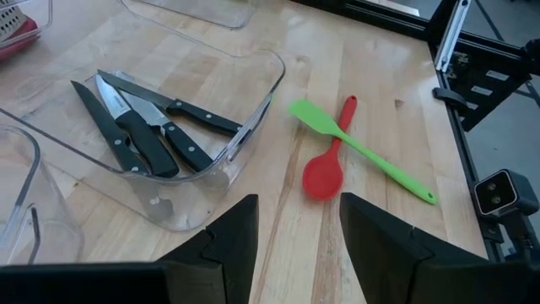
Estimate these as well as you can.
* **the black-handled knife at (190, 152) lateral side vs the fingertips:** left
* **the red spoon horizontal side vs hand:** right
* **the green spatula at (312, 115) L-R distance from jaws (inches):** right 1.5
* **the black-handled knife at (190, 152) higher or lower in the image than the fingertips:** higher
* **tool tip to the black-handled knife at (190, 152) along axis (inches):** 6.1
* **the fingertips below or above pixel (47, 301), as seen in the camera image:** above
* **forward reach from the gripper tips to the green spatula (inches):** 9.0
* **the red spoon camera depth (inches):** 11.3
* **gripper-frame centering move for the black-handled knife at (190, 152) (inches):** left 3.6 / down 1.3
